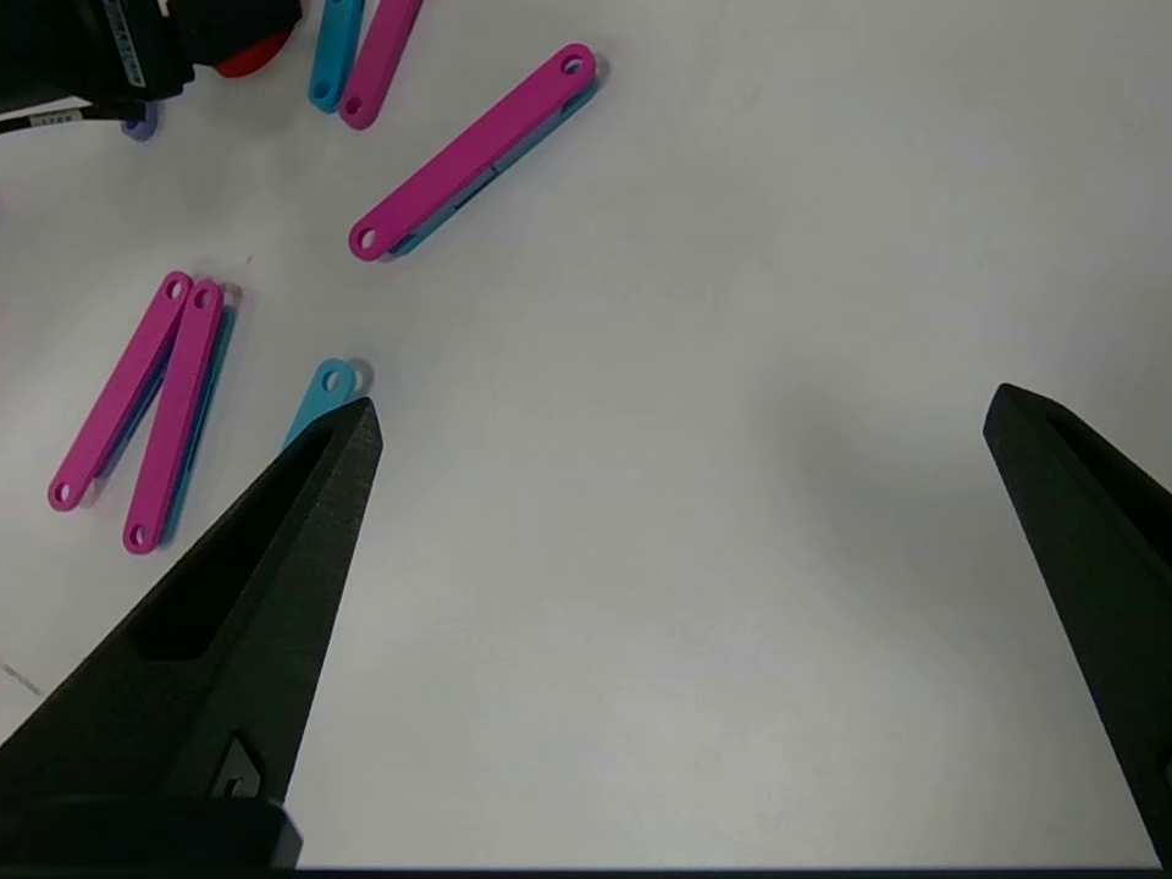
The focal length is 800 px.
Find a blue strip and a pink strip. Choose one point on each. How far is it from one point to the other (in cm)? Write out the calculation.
Blue strip: pixel (320, 89), depth ≈ 37.5 cm
Pink strip: pixel (136, 368), depth ≈ 37.7 cm
Offset across the image ≈ 15.9 cm
Depth offset = 37.7 − 37.5 = 0.2 cm
Total distance = √(offset across the image² + depth offset²) = √(15.9² + 0.2²) = 15.9 cm
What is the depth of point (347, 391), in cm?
33.4
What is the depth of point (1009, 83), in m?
0.276
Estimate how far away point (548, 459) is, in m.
0.309
